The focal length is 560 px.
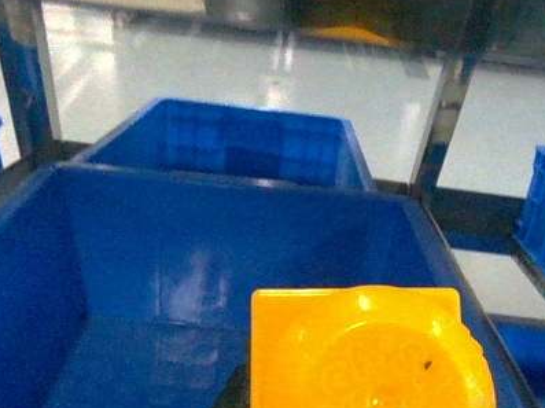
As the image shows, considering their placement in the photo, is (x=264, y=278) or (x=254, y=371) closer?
(x=254, y=371)

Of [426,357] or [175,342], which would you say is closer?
[426,357]

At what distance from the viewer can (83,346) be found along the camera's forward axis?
55.4 centimetres

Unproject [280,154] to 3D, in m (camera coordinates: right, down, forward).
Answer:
(0.015, -0.084, 0.979)

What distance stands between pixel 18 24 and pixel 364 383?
0.969 m

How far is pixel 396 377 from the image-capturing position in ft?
0.211

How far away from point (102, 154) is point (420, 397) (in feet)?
2.164

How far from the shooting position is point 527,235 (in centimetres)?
93.4

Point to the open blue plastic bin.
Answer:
[19, 377]

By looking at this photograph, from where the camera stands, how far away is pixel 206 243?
0.566m

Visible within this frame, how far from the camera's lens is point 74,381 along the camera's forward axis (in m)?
0.510

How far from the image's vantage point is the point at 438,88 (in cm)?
85.7

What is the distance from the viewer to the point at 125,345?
1.836 feet

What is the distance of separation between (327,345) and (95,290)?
56.3cm

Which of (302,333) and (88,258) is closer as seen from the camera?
(302,333)

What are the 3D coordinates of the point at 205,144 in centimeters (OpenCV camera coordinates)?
(-11.8, -10.2, 99.4)

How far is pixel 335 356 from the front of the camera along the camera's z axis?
0.066 m
